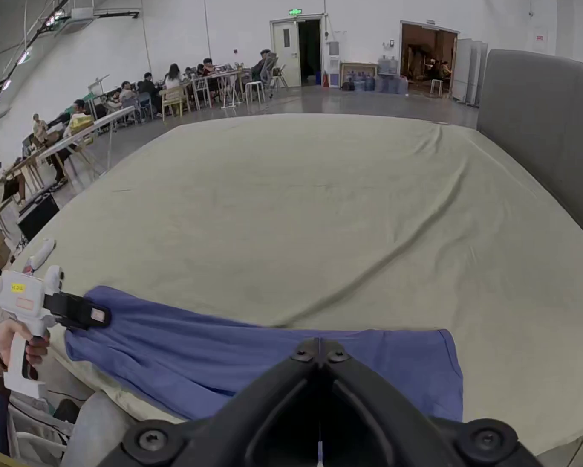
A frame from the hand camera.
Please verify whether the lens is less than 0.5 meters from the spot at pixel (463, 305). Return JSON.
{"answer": true}
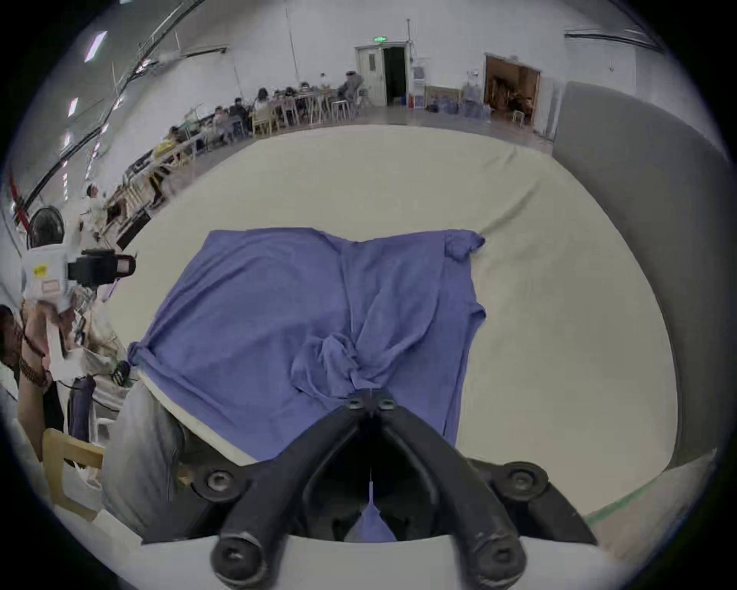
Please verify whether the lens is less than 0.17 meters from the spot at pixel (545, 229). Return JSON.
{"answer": false}
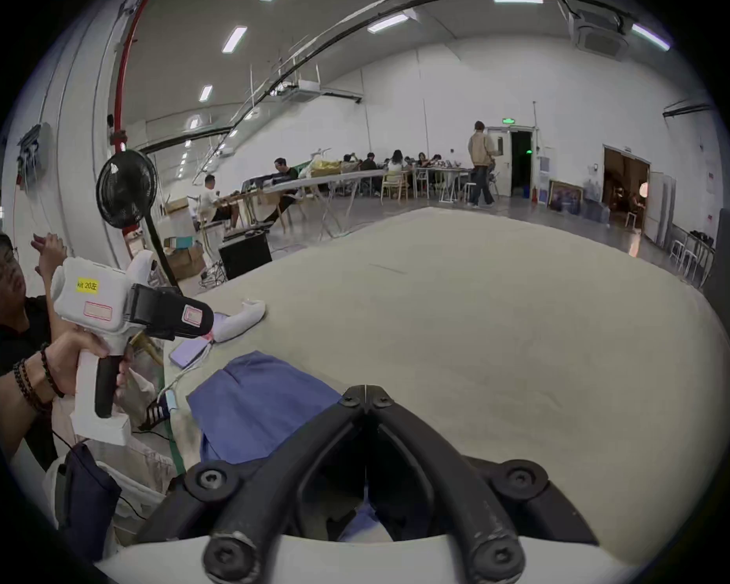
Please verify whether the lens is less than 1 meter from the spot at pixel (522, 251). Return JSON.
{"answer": true}
